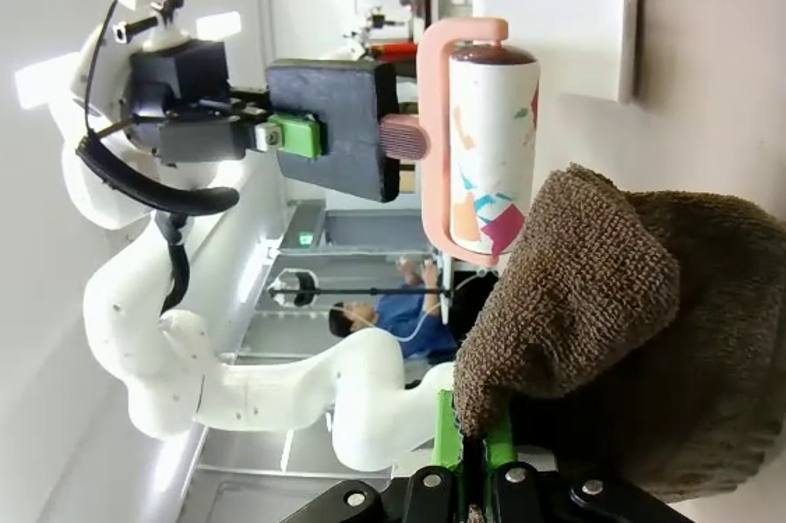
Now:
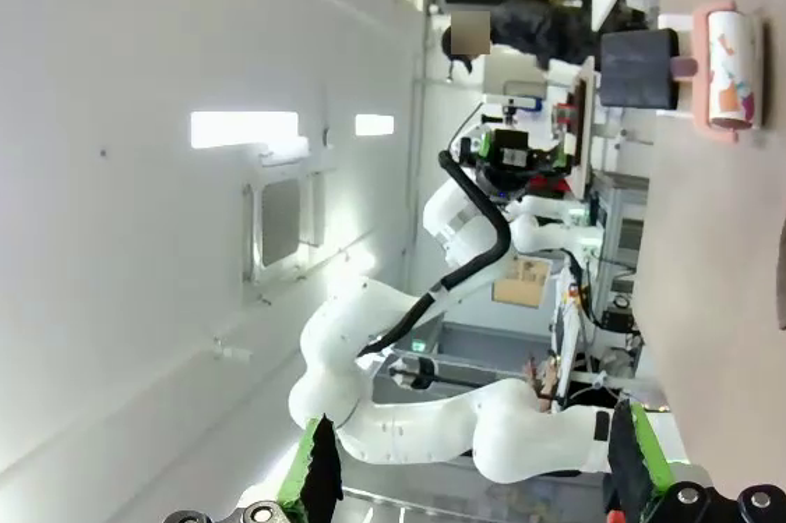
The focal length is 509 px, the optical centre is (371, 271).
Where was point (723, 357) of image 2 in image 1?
hidden
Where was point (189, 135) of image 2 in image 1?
[16, 95]
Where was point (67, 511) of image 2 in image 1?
[2, 518]
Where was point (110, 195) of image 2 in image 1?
out of view
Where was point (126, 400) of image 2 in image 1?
[21, 389]
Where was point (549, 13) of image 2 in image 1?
out of view
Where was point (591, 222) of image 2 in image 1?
hidden
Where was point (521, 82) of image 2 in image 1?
out of view
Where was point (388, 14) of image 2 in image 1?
out of view
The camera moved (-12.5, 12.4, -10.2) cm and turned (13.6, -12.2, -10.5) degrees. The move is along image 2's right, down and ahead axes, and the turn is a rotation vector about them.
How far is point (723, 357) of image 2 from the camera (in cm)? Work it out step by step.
Match in image 1: hidden, so can't triangulate
Estimated depth ≈ 40.9 cm
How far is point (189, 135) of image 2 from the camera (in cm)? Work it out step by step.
Match in image 1: (16, 95)
Lens distortion: too large to triangulate
Estimated depth ≈ 221.9 cm
